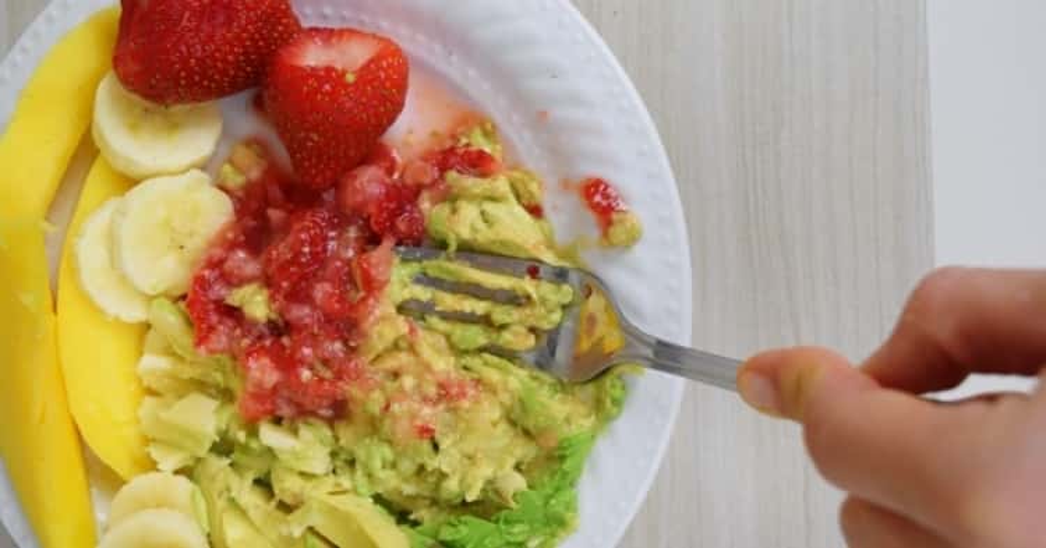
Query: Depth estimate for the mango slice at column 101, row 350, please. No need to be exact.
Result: Seen from the camera, the mango slice at column 101, row 350 lies at a depth of 40 cm.
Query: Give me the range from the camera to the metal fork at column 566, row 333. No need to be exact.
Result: The camera is separated from the metal fork at column 566, row 333 by 40 cm.
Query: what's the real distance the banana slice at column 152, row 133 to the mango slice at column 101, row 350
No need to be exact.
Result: The banana slice at column 152, row 133 and the mango slice at column 101, row 350 sit about 5 cm from each other.
